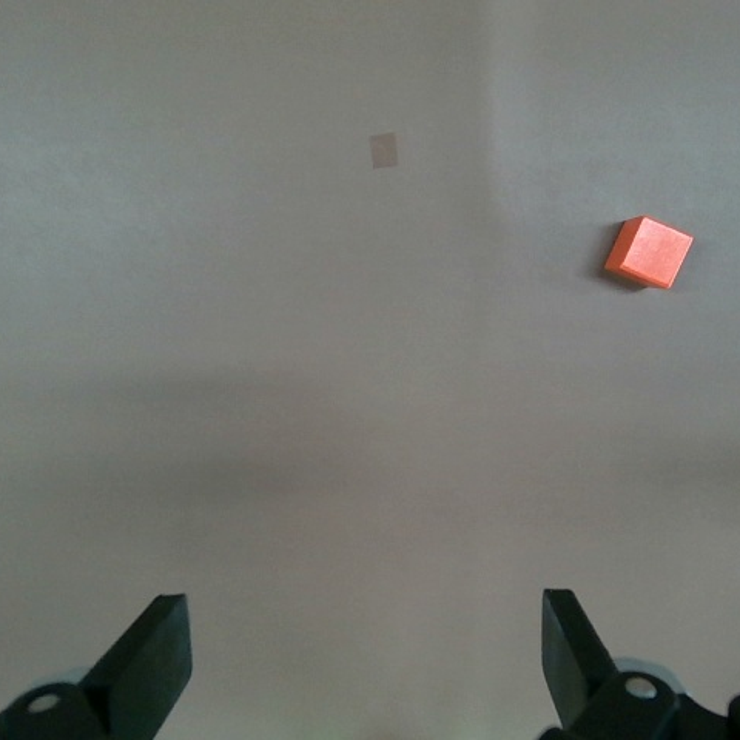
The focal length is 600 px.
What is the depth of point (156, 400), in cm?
59.4
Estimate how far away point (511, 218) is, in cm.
55.6
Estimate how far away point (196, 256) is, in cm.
56.7
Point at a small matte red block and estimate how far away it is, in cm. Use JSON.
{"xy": [646, 255], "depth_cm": 52.0}
